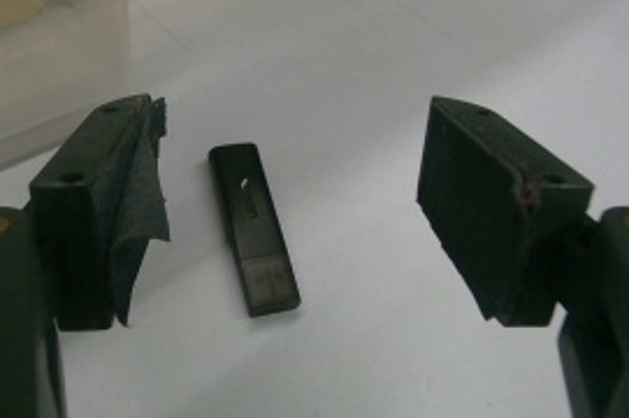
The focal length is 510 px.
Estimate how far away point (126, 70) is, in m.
0.164
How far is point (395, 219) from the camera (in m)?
0.183
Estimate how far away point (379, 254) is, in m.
0.173
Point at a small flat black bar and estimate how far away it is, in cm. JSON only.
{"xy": [254, 231], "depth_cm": 16.2}
